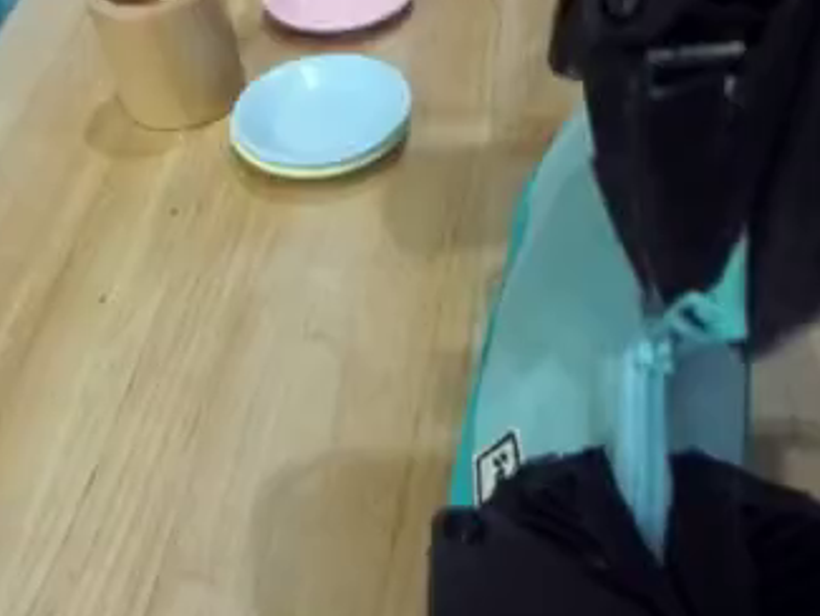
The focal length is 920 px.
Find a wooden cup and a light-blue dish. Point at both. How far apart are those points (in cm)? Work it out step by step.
Wooden cup: at (172, 51), depth ≈ 39.6 cm
Light-blue dish: at (324, 107), depth ≈ 41.1 cm
Gap across the image ≈ 6.7 cm
Depth gap = 41.1 - 39.6 = 1.5 cm
Distance = sqrt(gap across the image^2 + depth gap^2) = sqrt(6.7^2 + 1.5^2) = 6.9 cm
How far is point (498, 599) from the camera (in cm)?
14.6
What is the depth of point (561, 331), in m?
0.208
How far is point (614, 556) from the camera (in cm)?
15.9
